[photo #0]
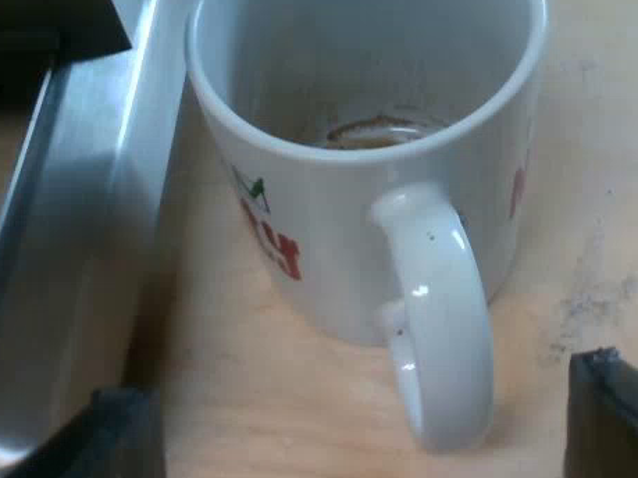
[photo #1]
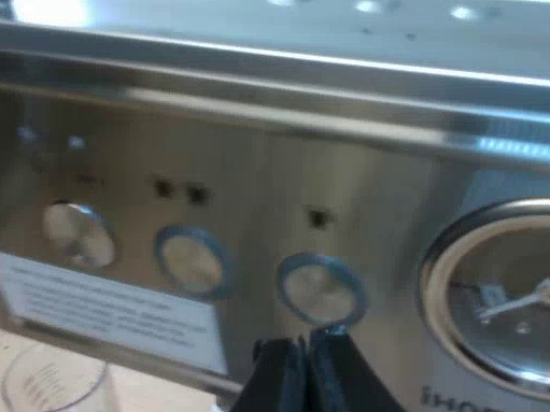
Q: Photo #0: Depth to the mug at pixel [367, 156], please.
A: 6.8 inches
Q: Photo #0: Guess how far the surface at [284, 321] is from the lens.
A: 10.3 inches
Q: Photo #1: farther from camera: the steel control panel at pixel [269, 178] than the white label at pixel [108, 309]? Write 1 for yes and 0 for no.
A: 0
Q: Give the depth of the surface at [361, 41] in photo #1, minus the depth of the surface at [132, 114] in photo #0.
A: -5.1 inches
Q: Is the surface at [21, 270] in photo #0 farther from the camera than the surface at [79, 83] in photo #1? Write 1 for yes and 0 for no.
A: 1
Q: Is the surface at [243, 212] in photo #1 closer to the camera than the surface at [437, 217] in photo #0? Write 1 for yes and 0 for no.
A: 1
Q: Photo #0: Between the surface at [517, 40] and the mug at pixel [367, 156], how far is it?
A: 2.2 inches
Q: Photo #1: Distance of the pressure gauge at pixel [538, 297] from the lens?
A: 4.6 inches
